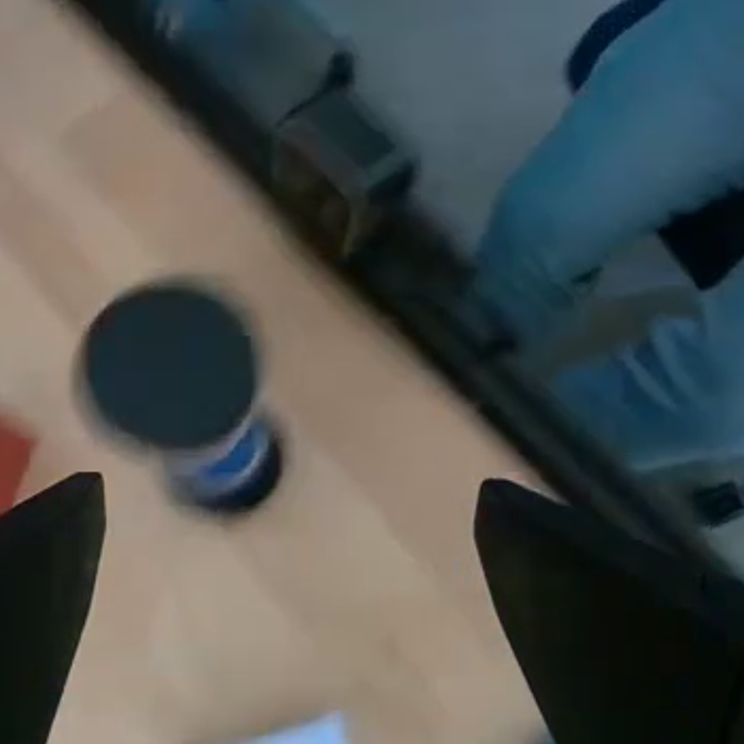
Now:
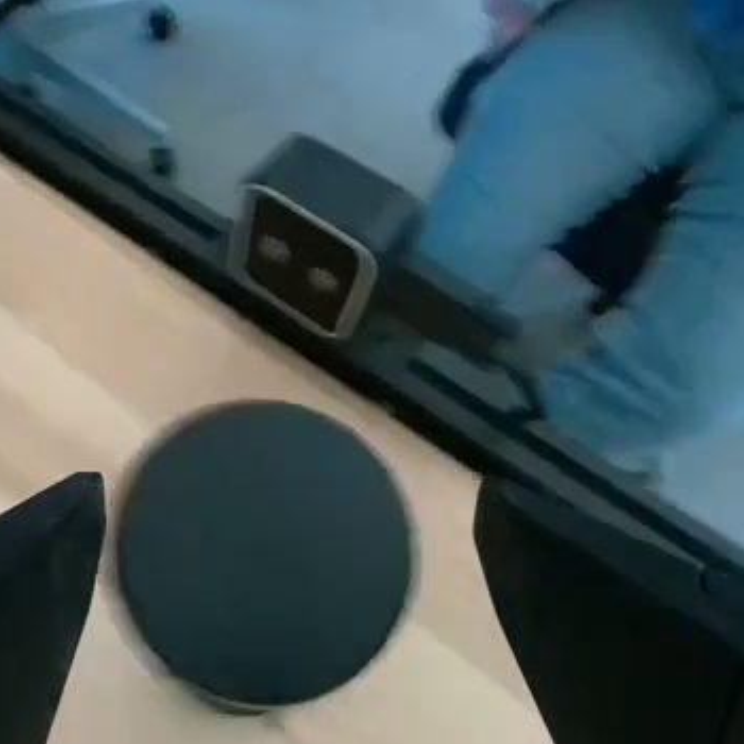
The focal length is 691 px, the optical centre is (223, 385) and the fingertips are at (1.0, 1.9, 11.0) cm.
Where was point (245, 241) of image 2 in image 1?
[282, 171]
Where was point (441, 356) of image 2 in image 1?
[435, 290]
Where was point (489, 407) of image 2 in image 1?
[468, 337]
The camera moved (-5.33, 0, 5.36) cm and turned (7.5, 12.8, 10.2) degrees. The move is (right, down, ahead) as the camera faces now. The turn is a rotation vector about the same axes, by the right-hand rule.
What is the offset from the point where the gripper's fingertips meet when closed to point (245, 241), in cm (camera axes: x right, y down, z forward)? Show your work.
In image 1: (282, 171)
Lens distortion: small
Without the rotation = (282, 171) rotated by (-7.5, -12.8, -10.2) degrees = (98, 272)
Parallax in x = 98 - 245 = -147 px
Pixels from centre = 98 - 223 = -125 px
Depth = (focal length · move right - pixels from centre · move ahead) / parallax = (691 · (-5.33) - (-125) · 5.36) / (-147) = (-3683.03 - (-670)) / (-147) = -3013.03 / (-147) = 20.5 cm
Right of the camera = (x - centre x) · depth / focal length = (245 - 223) · 20.5 / 691 = 0.7 cm
Down from the camera = (y - centre y) · depth / focal length = (241 - 385) · 20.5 / 691 = -4.3 cm
Offset = (right, down, depth) - fingertips = (0.7, -4.3, 20.5) - (1.0, 1.9, 11.0) = (-0.3, -6.2, 9.5) cm
Between the fingers? no
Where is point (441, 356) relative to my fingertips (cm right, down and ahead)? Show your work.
In image 1: (435, 290)
Lens distortion: small
Without the rotation = (435, 290) rotated by (-7.5, -12.8, -10.2) degrees = (262, 362)
Parallax in x = 262 - 441 = -179 px
Pixels from centre = 262 - 223 = 39 px
Depth = (focal length · move right - pixels from centre · move ahead) / parallax = (691 · (-5.33) - 39 · 5.36) / (-179) = (-3683.03 - 209.04) / (-179) = -3892.07 / (-179) = 21.7 cm
Right of the camera = (x - centre x) · depth / focal length = (441 - 223) · 21.7 / 691 = 6.8 cm
Down from the camera = (y - centre y) · depth / focal length = (356 - 385) · 21.7 / 691 = -0.9 cm
Offset = (right, down, depth) - fingertips = (6.8, -0.9, 21.7) - (1.0, 1.9, 11.0) = (5.8, -2.8, 10.7) cm
Between the fingers? no
